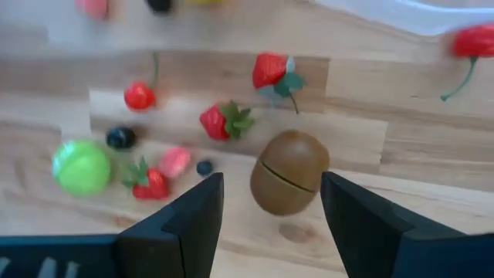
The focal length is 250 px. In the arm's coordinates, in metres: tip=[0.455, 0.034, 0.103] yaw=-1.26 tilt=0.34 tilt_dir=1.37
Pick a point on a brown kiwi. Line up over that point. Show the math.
Brown kiwi: pixel (289, 181)
Where the gripper would land: (296, 148)
Gap right in the picture ~ -0.003 m
Gap up in the picture ~ -0.023 m
Picture right, in the arm's axes = (cos(yaw), sin(yaw)) = (cos(-1.26), sin(-1.26)) = (0.306, -0.952)
Picture up, in the arm's axes = (-sin(yaw), cos(yaw)) = (0.952, 0.306)
Move = gap right * picture right + gap up * picture up = -0.003 * (0.306, -0.952) + (-0.023) * (0.952, 0.306) = (-0.023, -0.004) m
Goal = tip + move = (0.455, 0.034) + (-0.023, -0.004) = (0.432, 0.030) m
Length of the move = sqrt((-0.023)**2 + (-0.004)**2) = 0.023 m
Lined up to begin with (within 0.02 m)? 0.023 >= 0.02, so no
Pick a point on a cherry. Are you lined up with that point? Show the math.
Cherry: pixel (139, 96)
Where the gripper would land: (296, 148)
Gap right in the picture ~ -0.138 m
Gap up in the picture ~ 0.034 m
Picture right, in the arm's axes = (cos(yaw), sin(yaw)) = (cos(-1.26), sin(-1.26)) = (0.306, -0.952)
Picture up, in the arm's axes = (-sin(yaw), cos(yaw)) = (0.952, 0.306)
Move = gap right * picture right + gap up * picture up = -0.138 * (0.306, -0.952) + 0.034 * (0.952, 0.306) = (-0.010, 0.142) m
Goal = tip + move = (0.455, 0.034) + (-0.010, 0.142) = (0.445, 0.176) m
Length of the move = sqrt((-0.010)**2 + 0.142**2) = 0.142 m
Lined up (within 0.02 m)? 0.142 >= 0.02, so no
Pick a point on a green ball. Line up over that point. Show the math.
Green ball: pixel (79, 167)
Where the gripper would land: (296, 148)
Gap right in the picture ~ -0.193 m
Gap up in the picture ~ -0.031 m
Picture right, in the arm's axes = (cos(yaw), sin(yaw)) = (cos(-1.26), sin(-1.26)) = (0.306, -0.952)
Picture up, in the arm's axes = (-sin(yaw), cos(yaw)) = (0.952, 0.306)
Move = gap right * picture right + gap up * picture up = -0.193 * (0.306, -0.952) + (-0.031) * (0.952, 0.306) = (-0.089, 0.174) m
Goal = tip + move = (0.455, 0.034) + (-0.089, 0.174) = (0.366, 0.208) m
Length of the move = sqrt((-0.089)**2 + 0.174**2) = 0.195 m
Lined up to begin with (within 0.02 m)? 0.195 >= 0.02, so no
